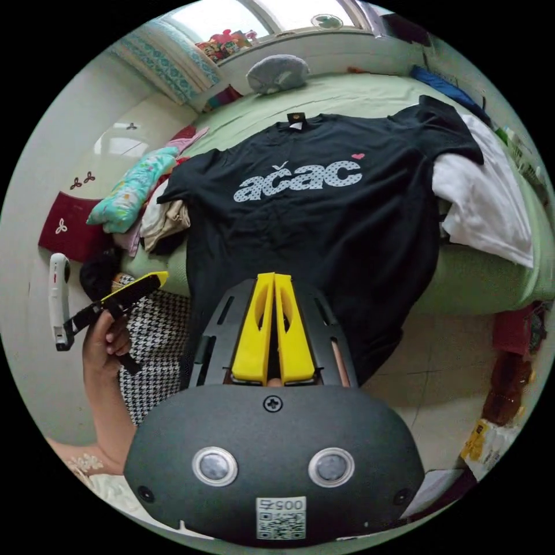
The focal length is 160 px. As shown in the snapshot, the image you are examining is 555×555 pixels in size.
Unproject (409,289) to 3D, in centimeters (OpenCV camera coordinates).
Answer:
(22.3, 1.6, 21.9)

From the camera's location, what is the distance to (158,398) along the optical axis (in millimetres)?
573

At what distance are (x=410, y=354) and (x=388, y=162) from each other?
0.790 meters

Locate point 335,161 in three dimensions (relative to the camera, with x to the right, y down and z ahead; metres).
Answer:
(0.138, -0.288, 0.314)

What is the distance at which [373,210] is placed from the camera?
0.243 meters

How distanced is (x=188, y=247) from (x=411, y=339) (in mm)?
995

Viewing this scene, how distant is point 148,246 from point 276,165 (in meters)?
0.556

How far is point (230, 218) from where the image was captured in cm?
39.2

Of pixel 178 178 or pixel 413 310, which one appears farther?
pixel 178 178

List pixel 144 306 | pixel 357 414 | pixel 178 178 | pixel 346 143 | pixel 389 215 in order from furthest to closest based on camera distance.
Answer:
pixel 144 306, pixel 178 178, pixel 346 143, pixel 389 215, pixel 357 414

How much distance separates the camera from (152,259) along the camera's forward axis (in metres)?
0.520

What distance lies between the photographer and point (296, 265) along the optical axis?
0.291 meters

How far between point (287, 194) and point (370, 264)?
0.802 ft

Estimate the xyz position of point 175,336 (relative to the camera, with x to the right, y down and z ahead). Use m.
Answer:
(-0.556, 0.303, 0.734)

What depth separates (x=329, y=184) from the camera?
312mm

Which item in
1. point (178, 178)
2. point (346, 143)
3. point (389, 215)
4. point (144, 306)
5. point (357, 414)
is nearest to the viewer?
point (357, 414)

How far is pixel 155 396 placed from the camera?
560 millimetres

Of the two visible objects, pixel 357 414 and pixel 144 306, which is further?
pixel 144 306

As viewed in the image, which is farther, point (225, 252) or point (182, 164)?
point (182, 164)

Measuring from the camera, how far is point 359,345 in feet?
0.756

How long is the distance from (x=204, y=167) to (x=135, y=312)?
2.310 ft

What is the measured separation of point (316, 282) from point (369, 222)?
0.461ft

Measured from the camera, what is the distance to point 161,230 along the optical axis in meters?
0.441
